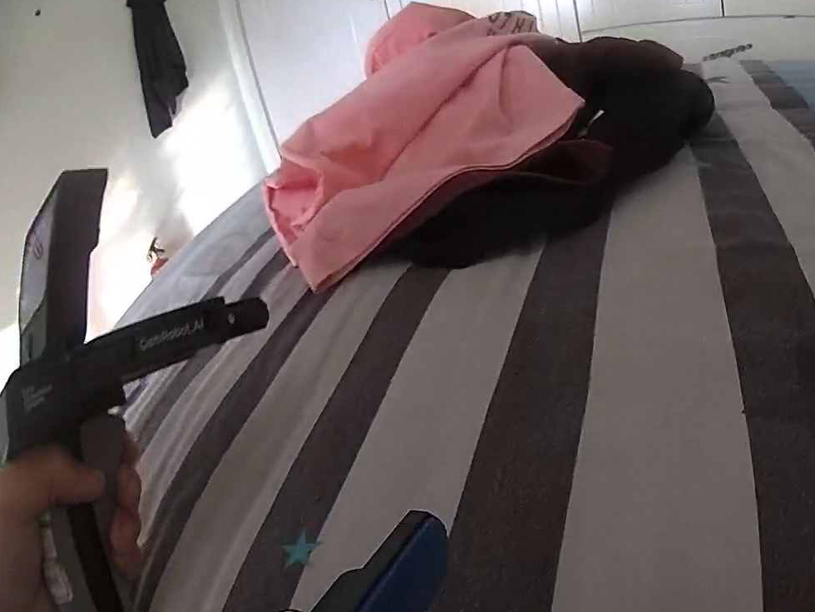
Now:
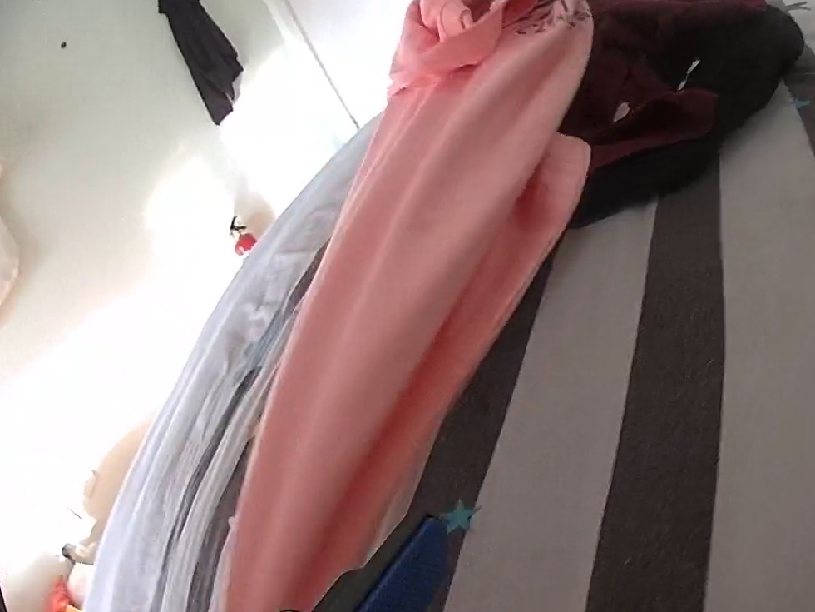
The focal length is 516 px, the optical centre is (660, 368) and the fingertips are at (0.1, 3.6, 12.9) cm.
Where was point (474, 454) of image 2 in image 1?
[323, 488]
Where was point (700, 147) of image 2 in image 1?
[592, 197]
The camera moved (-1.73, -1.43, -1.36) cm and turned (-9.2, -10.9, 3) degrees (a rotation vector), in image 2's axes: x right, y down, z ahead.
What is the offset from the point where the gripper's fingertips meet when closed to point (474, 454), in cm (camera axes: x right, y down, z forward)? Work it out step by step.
Match in image 1: (323, 488)
Lens distortion: too large to triangulate
Depth by eye ≈ 21.2 cm
Right of the camera ≈ -8.1 cm
Down from the camera ≈ 3.7 cm
Offset = (right, down, depth) - fingertips = (-8.1, 3.7, 21.2) - (0.1, 3.6, 12.9) = (-8.2, 0.1, 8.3) cm
Is that point where the fingertips would close? no
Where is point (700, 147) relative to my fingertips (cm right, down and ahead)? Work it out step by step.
Match in image 1: (592, 197)
Lens distortion: too large to triangulate
Depth by eye ≈ 29.2 cm
Right of the camera ≈ 2.5 cm
Down from the camera ≈ -13.4 cm
Offset = (right, down, depth) - fingertips = (2.5, -13.4, 29.2) - (0.1, 3.6, 12.9) = (2.4, -17.0, 16.3) cm
Is that point where the fingertips would close? no
